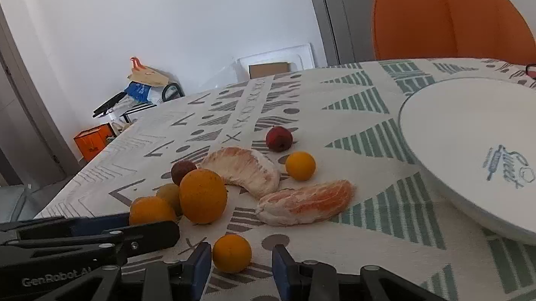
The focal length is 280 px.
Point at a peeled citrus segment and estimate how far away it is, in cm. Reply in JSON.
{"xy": [315, 202], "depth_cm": 17.4}
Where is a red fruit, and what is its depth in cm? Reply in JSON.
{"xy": [280, 139], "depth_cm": 25.5}
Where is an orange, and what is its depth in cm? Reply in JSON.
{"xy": [204, 197], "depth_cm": 20.2}
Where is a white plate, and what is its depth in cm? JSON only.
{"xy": [469, 132], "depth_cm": 18.1}
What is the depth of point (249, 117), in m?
0.339
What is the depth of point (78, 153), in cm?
245.2
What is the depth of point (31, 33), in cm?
174.3
